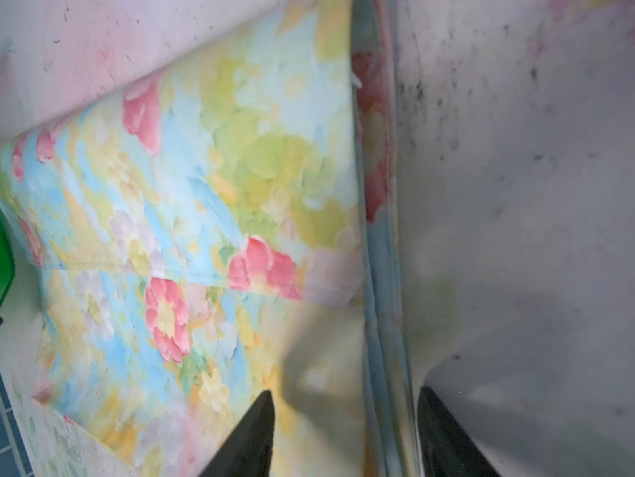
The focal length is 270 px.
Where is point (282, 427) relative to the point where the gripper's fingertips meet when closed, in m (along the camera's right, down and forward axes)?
(-0.021, 0.015, 0.011)

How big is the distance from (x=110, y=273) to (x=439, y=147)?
18.3cm

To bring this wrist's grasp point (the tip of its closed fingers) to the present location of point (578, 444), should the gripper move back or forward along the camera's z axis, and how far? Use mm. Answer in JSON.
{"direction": "back", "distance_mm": 25}

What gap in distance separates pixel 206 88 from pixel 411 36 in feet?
0.21

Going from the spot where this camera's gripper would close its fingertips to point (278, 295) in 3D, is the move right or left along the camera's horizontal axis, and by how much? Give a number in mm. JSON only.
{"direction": "left", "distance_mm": 21}

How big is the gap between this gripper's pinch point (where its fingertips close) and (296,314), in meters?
0.03

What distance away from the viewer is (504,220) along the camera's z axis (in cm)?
7.2

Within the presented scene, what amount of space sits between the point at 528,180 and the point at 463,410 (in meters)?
0.07

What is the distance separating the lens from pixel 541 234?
6.7 centimetres

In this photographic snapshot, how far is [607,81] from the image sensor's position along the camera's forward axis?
0.06 metres

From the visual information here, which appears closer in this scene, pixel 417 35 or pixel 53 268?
pixel 417 35

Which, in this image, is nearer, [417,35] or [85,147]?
[417,35]

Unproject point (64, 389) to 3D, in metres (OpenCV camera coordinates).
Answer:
(-0.218, 0.123, 0.249)

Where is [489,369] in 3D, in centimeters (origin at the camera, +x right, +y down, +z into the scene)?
(5.4, 3.8, 7.8)

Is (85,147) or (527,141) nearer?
(527,141)

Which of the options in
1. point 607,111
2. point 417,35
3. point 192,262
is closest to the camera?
point 607,111

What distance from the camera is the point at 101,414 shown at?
0.642 ft

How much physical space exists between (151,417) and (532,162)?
22.2 centimetres

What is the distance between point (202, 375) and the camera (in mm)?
133

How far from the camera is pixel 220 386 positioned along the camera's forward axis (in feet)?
0.41

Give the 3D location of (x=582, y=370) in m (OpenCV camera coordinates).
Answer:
(0.071, 0.033, 0.065)

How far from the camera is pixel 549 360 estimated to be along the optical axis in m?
0.07

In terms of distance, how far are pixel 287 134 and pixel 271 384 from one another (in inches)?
3.34

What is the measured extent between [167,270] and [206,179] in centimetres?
5.7

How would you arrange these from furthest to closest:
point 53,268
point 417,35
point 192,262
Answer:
point 53,268
point 192,262
point 417,35

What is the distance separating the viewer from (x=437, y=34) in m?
0.08

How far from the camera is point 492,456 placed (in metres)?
0.08
